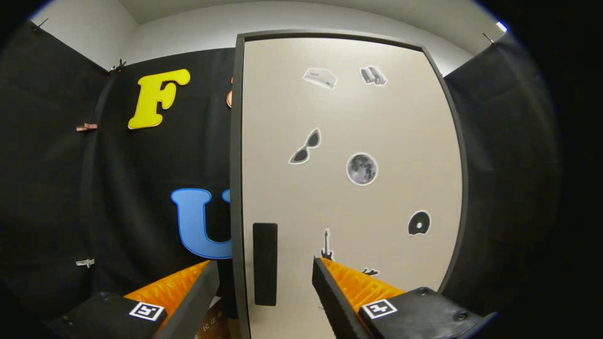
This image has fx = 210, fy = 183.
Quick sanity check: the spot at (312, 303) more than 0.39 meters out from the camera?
no
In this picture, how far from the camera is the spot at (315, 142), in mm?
roughly 262 millimeters
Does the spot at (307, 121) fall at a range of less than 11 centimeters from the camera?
no
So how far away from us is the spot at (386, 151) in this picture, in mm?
roughly 262 millimeters
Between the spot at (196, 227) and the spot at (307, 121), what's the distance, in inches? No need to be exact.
roughly 23 inches
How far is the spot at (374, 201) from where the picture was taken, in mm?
roughly 254 millimeters
